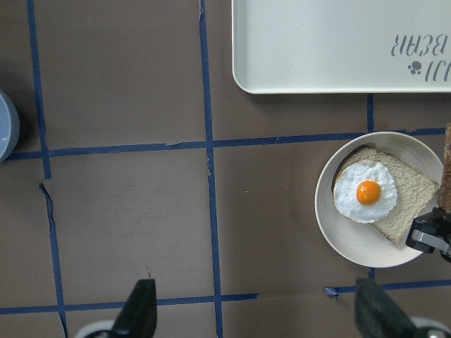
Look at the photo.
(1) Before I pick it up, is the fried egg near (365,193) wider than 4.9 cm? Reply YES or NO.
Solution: YES.
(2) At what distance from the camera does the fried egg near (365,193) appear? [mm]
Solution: Close to 457 mm.
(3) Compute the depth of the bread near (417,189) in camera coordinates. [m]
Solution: Its depth is about 0.473 m.
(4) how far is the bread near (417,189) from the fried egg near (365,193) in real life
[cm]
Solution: approx 8.4 cm
